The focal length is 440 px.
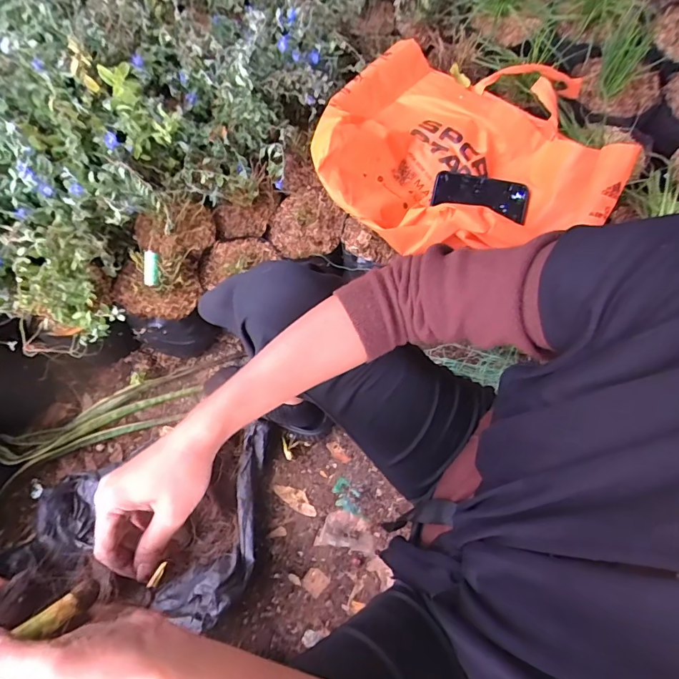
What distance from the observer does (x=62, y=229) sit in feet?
2.182

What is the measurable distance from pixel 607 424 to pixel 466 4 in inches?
36.70

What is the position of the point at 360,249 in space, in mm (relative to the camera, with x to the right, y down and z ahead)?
(37, -156, 755)

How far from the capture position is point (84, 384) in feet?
2.715

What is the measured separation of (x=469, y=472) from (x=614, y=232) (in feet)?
0.932

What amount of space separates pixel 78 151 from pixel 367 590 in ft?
2.829

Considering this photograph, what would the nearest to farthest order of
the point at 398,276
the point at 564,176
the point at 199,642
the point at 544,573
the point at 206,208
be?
the point at 544,573
the point at 199,642
the point at 398,276
the point at 564,176
the point at 206,208

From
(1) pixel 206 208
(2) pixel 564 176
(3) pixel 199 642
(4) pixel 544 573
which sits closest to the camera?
(4) pixel 544 573

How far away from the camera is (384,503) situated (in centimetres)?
76.8

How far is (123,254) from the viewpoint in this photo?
0.791 meters

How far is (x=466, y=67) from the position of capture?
2.662 feet

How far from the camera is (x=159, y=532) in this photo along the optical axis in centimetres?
32.0

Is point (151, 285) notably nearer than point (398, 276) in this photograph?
No

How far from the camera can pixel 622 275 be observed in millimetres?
250

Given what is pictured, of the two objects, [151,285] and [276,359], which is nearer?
[276,359]

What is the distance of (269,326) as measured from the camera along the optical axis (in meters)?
0.412

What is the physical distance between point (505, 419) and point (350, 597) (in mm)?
532

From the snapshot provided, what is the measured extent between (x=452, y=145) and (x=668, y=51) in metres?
0.440

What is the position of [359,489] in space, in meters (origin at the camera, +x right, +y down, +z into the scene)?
(0.035, 0.268, 0.781)

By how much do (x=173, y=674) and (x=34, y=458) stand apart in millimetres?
630

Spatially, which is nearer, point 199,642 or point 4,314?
point 199,642

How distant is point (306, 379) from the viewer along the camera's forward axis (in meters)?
0.377

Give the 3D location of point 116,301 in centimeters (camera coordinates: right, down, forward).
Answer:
(-37.6, -6.4, 73.4)
